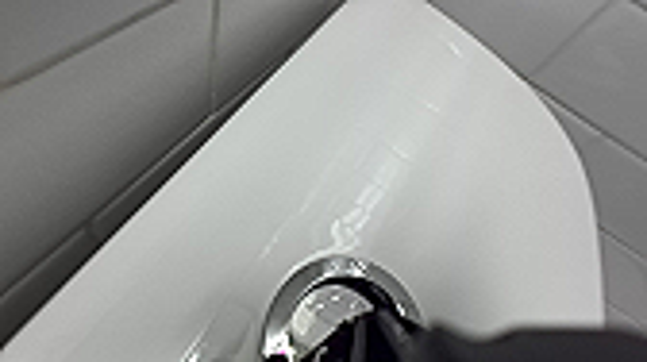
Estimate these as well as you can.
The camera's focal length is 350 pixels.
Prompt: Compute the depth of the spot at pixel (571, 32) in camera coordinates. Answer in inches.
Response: 9.6 in

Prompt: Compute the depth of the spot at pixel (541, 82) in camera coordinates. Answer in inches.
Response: 10.9 in

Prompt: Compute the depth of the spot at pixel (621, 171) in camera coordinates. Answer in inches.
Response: 11.3 in

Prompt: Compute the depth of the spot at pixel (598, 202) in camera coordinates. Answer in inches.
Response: 12.6 in

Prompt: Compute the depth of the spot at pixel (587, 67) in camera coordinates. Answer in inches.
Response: 10.0 in

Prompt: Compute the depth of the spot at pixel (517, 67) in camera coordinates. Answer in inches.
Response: 11.0 in

